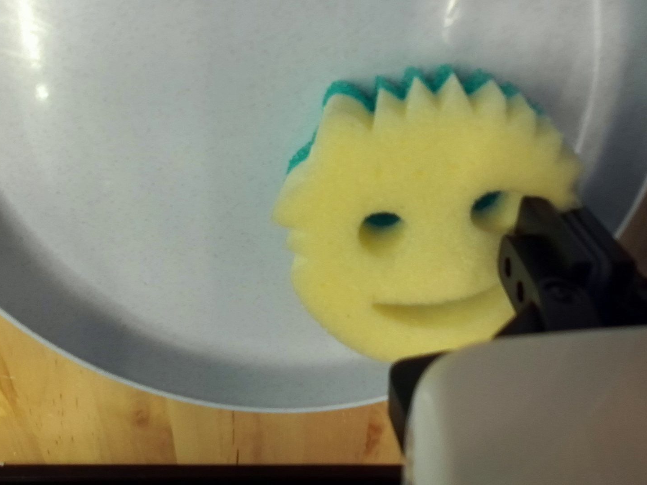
Question: Depth to the smiley-faced sponge at x=419, y=261, please. I need it in millimetres.
Answer: 156 millimeters

Question: Compute the depth of the grey plate at x=153, y=179 in camera coordinates. I need it in millimetres.
Answer: 181 millimeters

Question: Quick one: depth of pixel x=560, y=407 in millimetres?
Answer: 65 millimeters

Question: Tell me how far into the scene pixel x=535, y=42 sits, measured from the camera. I need it in millimetres.
Answer: 155 millimeters

